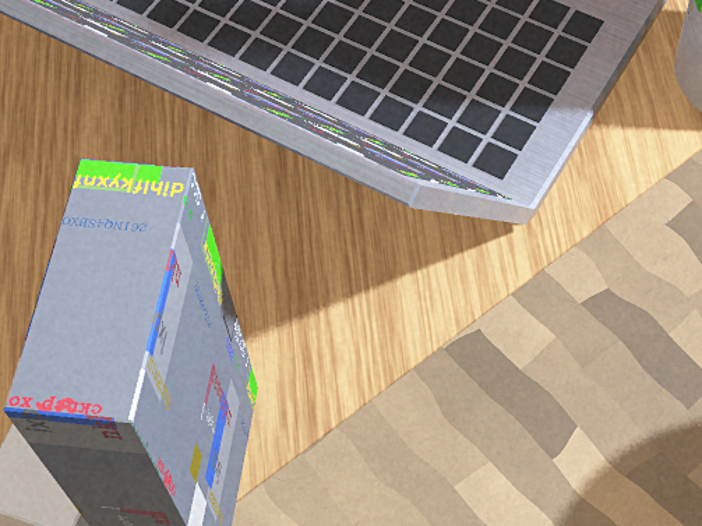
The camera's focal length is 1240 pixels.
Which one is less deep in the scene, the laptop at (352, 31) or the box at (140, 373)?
It's the box.
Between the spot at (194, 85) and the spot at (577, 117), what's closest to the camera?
The closer one is the spot at (194, 85).
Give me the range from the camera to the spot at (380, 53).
619 millimeters or so.
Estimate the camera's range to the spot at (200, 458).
442 millimeters or so.
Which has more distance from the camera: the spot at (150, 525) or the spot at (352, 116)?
The spot at (352, 116), it's more distant.
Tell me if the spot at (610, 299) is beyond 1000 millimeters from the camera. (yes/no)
no
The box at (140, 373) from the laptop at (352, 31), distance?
Roughly 312 millimeters.
